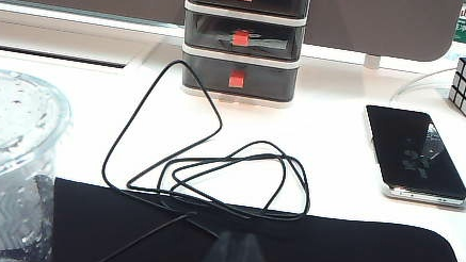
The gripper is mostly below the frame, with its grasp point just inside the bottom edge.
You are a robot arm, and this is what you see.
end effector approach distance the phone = 11.6 in
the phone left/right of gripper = Right
